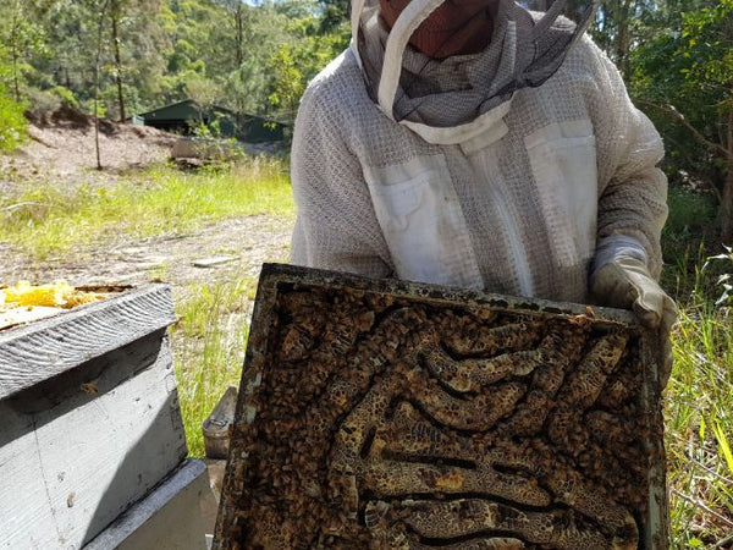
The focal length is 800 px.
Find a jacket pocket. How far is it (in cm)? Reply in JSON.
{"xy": [567, 187], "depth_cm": 116.0}
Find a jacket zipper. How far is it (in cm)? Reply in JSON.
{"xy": [506, 223], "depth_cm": 115.4}
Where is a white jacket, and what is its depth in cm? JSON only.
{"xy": [481, 185], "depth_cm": 116.9}
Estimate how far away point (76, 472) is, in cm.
108.2
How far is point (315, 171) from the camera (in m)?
1.210
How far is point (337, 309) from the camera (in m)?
0.983
